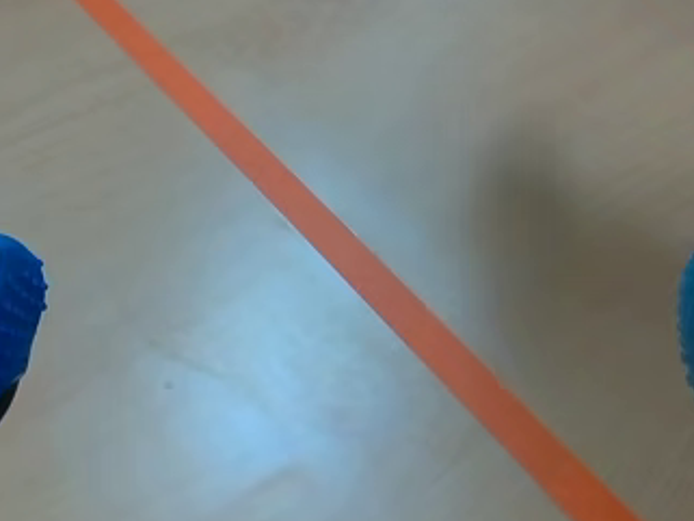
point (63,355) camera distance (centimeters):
33.4
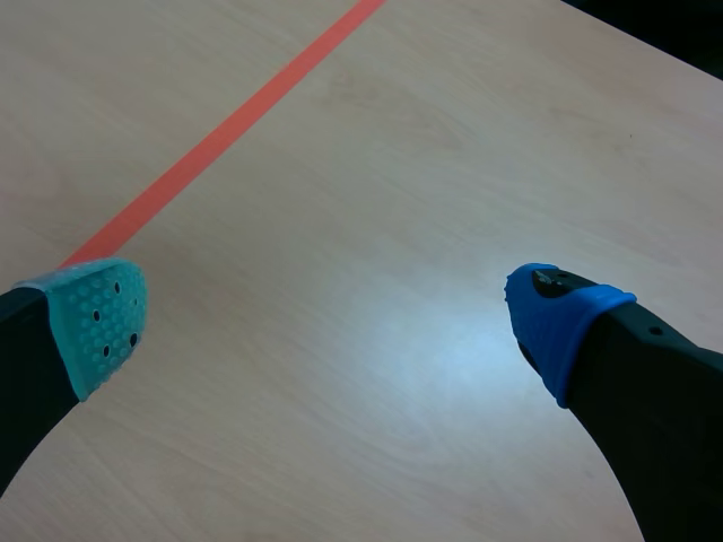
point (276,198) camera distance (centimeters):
33.7
